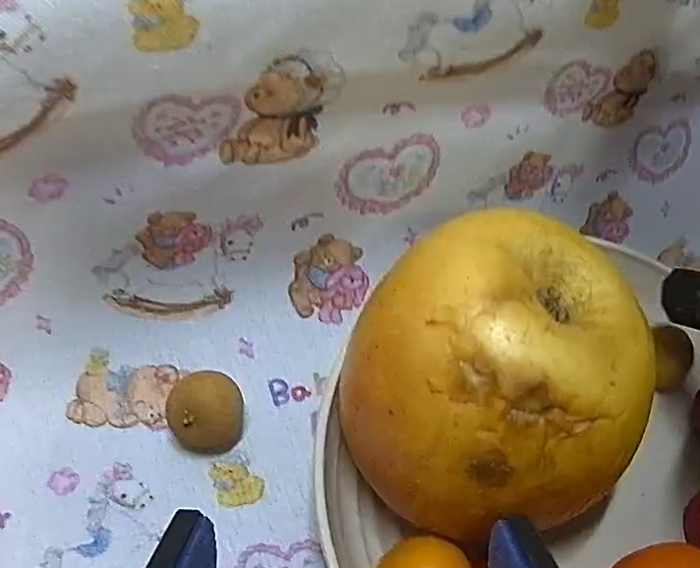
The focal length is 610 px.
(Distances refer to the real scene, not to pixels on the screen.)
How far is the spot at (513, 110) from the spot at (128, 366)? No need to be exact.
Somewhere around 16 cm.
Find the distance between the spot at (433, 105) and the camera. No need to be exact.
Around 18 cm.
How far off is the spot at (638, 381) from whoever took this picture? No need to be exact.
13 cm.
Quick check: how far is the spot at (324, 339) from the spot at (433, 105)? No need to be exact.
9 cm
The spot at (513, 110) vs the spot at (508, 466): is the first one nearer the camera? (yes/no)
no
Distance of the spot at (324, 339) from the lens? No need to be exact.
Around 21 cm.
